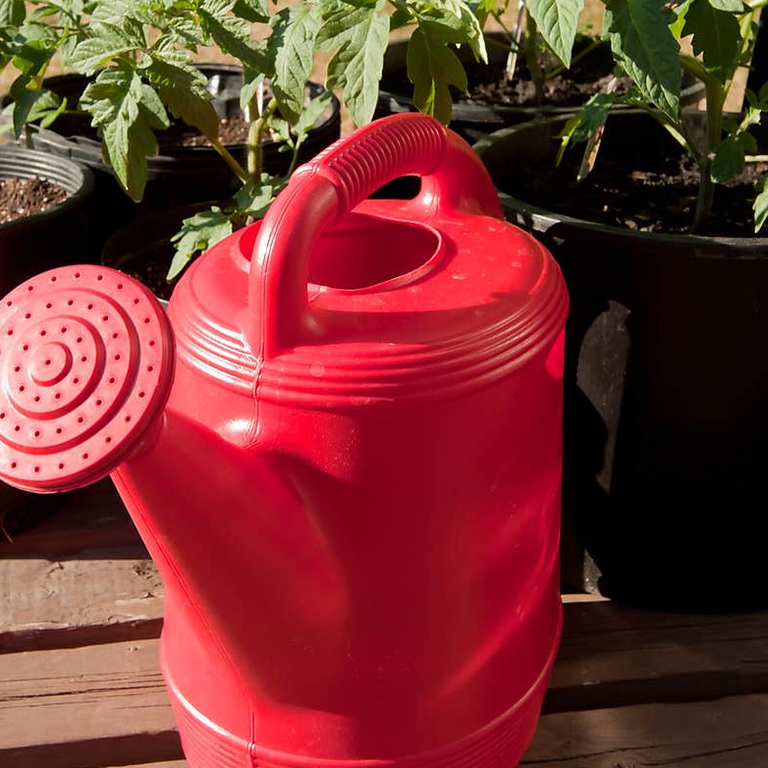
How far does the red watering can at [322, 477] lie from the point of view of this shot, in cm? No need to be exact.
87 cm
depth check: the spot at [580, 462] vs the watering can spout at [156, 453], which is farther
the spot at [580, 462]
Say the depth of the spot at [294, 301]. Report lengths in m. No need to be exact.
0.86 m
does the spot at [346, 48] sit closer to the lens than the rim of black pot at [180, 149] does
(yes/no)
yes
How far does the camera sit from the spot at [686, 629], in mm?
1102 mm
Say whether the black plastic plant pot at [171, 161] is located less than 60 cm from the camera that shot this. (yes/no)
no
